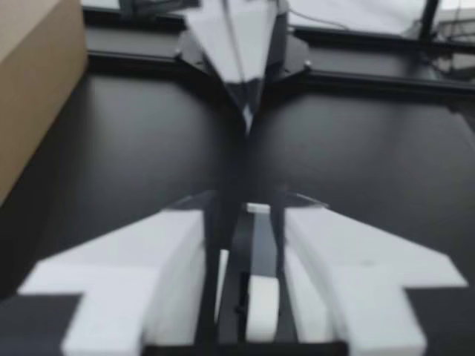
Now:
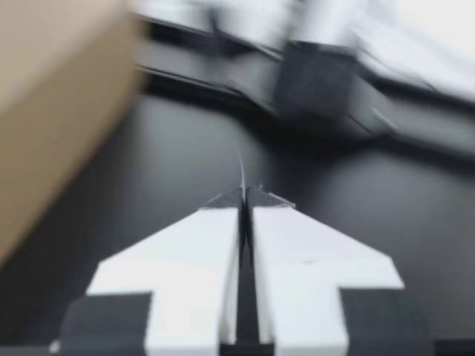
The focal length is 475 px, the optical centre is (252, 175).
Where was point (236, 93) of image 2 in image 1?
[175, 61]
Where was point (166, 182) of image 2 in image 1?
[125, 145]
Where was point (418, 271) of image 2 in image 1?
[348, 182]
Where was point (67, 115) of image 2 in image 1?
[28, 98]
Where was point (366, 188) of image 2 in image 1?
[300, 124]
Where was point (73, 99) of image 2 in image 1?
[30, 84]
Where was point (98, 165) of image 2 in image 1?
[62, 139]
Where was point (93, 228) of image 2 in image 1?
[69, 190]
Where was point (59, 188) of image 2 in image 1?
[32, 163]
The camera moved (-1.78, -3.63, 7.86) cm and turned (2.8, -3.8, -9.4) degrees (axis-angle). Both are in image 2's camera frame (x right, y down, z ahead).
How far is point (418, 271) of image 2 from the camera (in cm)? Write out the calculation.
Same point in image 1: (348, 182)
Lens distortion: small
Without the rotation = (348, 182) rotated by (-2.8, 3.8, 9.4) degrees = (377, 224)
Disparity in y = 224 - 271 = -47 px
Pixels from centre = 224 - 175 = 49 px
Depth = (focal length × move down - pixels from centre × move ahead) / disparity = (475 × (-3.63) - 49 × 7.86) / (-47) = (-1724.25 - 385.14) / (-47) = -2109.39 / (-47) = 44.9 cm
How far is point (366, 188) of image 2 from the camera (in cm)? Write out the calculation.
Same point in image 1: (300, 124)
Lens distortion: small
Without the rotation = (300, 124) rotated by (-2.8, 3.8, 9.4) degrees = (338, 158)
Disparity in y = 158 - 188 = -30 px
Pixels from centre = 158 - 175 = -17 px
Depth = (focal length × move down - pixels from centre × move ahead) / disparity = (475 × (-3.63) - (-17) × 7.86) / (-30) = (-1724.25 - (-133.62)) / (-30) = -1590.63 / (-30) = 53.0 cm
